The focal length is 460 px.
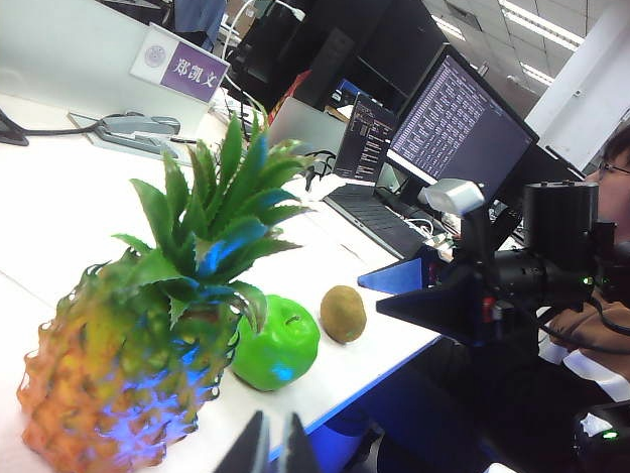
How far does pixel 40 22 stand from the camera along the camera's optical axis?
2.008 feet

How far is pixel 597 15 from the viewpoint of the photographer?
13.084ft

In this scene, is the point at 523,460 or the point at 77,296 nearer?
the point at 77,296

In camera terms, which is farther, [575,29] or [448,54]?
[575,29]

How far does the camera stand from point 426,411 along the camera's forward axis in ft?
3.112

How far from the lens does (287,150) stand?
22.3 centimetres

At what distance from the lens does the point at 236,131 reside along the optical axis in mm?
208

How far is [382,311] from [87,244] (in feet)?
0.944

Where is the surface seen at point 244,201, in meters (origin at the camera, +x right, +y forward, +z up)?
(-0.033, 0.214, 0.016)

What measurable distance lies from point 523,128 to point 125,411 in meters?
1.590

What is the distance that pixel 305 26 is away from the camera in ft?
3.617

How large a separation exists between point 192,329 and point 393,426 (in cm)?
88.2

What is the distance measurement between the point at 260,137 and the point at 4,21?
22.88 inches

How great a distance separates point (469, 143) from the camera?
1464 mm

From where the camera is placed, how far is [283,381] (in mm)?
390

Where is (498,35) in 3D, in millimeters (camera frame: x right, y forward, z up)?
(2182, 5442, 2387)

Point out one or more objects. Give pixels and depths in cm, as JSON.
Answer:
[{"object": "pineapple", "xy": [120, 365], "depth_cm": 21.5}, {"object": "kiwi", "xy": [344, 314], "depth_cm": 53.7}, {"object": "apple", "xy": [277, 342], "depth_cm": 38.2}]

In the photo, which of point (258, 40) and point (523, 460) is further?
point (258, 40)
